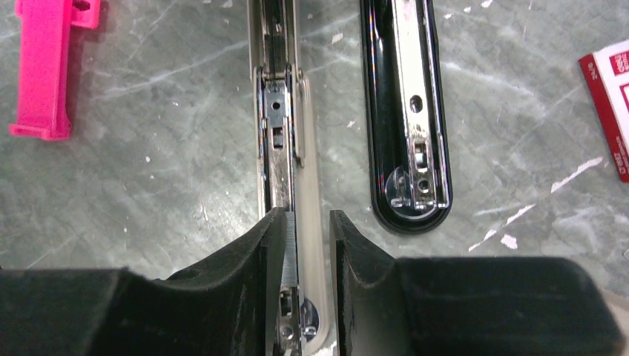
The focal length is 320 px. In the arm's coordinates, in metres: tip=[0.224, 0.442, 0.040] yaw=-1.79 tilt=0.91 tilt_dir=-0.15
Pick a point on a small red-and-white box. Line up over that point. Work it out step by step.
Small red-and-white box: at (606, 63)
Where the gripper would land: (315, 212)
Error right in the picture ≈ 0.144 m
Error up in the picture ≈ 0.074 m
Picture right, in the arm's axes = (cos(yaw), sin(yaw)) = (cos(-1.79), sin(-1.79)) = (-0.217, -0.976)
Picture up, in the arm's axes = (-sin(yaw), cos(yaw)) = (0.976, -0.217)
Move = error right × picture right + error up × picture up = 0.144 × (-0.217, -0.976) + 0.074 × (0.976, -0.217) = (0.041, -0.157) m
Goal = tip + move = (0.224, 0.442) + (0.041, -0.157) = (0.265, 0.285) m
Length of the move = √(0.041² + (-0.157)²) = 0.162 m
Lined up already (within 0.02 m)? 0.162 ≥ 0.02, so no
